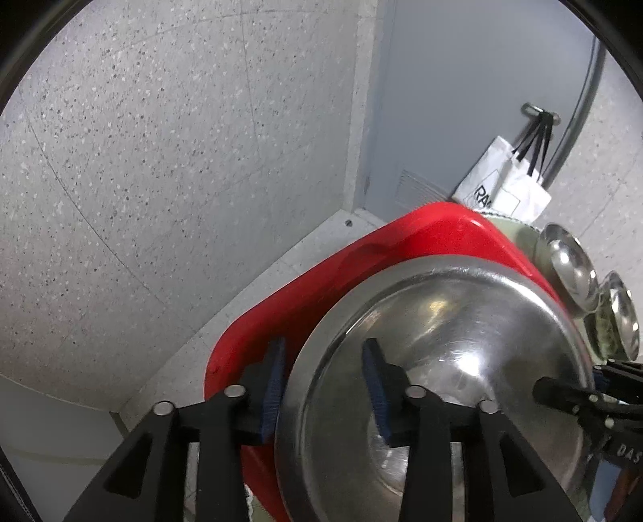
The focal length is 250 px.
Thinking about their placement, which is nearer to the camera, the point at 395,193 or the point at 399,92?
the point at 399,92

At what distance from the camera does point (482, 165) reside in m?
0.675

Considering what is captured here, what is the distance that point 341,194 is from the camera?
3.089 ft

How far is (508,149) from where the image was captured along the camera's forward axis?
0.559 meters

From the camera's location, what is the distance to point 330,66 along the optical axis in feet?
1.548

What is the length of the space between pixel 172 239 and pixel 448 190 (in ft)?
3.223

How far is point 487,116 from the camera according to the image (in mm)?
536

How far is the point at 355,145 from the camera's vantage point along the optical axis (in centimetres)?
78.0

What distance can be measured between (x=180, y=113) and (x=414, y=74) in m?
0.765

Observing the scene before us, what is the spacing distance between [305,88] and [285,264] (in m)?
0.650

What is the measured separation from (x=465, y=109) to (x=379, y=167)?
1.627 ft

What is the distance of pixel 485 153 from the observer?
2.088ft

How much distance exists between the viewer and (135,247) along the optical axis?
1.379 feet

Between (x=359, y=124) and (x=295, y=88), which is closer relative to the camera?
(x=295, y=88)

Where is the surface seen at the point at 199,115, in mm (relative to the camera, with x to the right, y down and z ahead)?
(-231, -307, 353)

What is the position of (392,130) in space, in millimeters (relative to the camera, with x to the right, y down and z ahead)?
(288, -594, 847)

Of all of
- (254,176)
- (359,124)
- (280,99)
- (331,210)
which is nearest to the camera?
(280,99)
